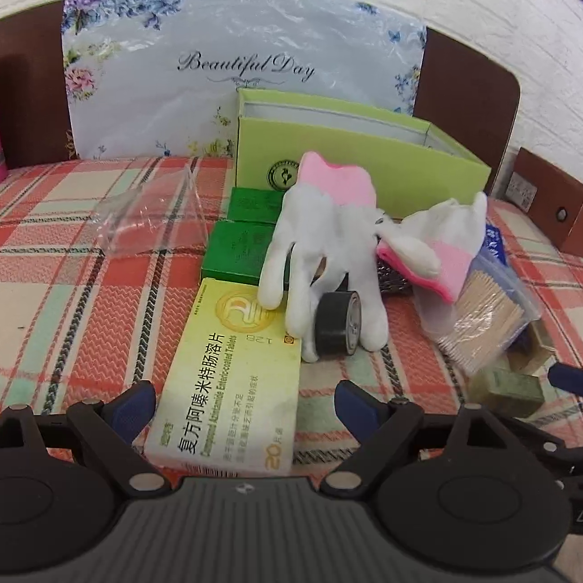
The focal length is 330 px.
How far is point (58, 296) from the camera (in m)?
0.215
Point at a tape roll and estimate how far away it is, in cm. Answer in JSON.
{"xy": [339, 323], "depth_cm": 18.2}
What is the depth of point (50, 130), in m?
0.373
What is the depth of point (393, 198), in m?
0.307
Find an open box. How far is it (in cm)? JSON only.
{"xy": [363, 161], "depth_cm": 27.8}
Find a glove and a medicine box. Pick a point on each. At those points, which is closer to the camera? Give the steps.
Glove: pixel (321, 242), depth ≈ 20.4 cm
Medicine box: pixel (236, 386), depth ≈ 15.9 cm
Comparison: 15.9 < 20.4
Answer: medicine box
